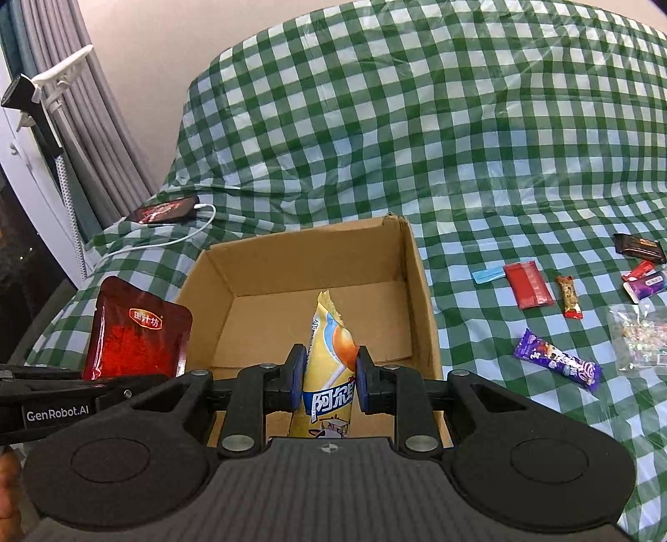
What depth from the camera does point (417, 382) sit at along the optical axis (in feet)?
0.283

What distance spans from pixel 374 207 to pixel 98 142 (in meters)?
0.841

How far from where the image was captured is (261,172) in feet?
1.991

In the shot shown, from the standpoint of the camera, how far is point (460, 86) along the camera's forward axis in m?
0.450

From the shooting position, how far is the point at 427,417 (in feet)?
0.218

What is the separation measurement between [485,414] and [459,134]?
0.562 m

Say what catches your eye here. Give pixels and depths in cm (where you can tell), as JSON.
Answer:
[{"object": "clear bag", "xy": [638, 338]}, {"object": "yellow Alpenliebe candy bag", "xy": [329, 362], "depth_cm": 11.9}, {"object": "thin orange bar", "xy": [571, 297], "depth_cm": 34.5}, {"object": "phone", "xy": [164, 209], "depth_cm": 50.6}, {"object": "red packet", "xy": [527, 284], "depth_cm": 38.4}, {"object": "dark bar", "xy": [639, 246]}]

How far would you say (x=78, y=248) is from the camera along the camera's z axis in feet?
1.984

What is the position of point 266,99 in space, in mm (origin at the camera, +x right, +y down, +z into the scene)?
(-128, -358, 541)

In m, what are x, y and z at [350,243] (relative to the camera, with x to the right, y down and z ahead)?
(0.027, -0.048, 0.416)

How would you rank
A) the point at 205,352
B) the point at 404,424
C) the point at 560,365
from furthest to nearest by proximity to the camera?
the point at 205,352 → the point at 560,365 → the point at 404,424

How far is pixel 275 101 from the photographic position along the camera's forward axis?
54.0 cm

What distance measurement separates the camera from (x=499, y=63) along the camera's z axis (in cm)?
40.8

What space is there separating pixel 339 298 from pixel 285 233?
0.388 ft

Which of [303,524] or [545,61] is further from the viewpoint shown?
[545,61]

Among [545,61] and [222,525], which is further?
[545,61]

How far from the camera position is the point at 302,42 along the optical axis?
47.3 cm

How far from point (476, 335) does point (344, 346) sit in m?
0.303
